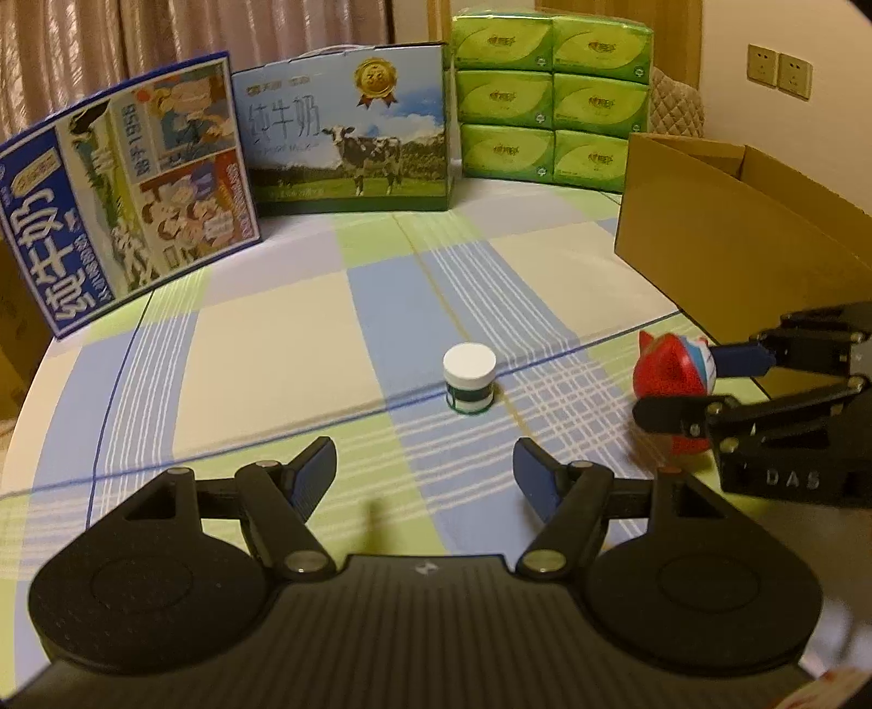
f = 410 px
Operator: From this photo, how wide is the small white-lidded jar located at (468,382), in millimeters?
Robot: Approximately 29 millimeters
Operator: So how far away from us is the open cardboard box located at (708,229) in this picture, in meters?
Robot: Approximately 0.248 meters
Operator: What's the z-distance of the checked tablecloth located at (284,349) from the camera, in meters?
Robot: Approximately 0.293 meters
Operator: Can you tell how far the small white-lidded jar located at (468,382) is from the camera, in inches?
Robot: Approximately 8.9 inches
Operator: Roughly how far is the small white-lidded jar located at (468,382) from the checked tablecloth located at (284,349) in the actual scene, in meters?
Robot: Approximately 0.147 meters
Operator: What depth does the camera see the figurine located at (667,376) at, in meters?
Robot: Approximately 0.166 meters
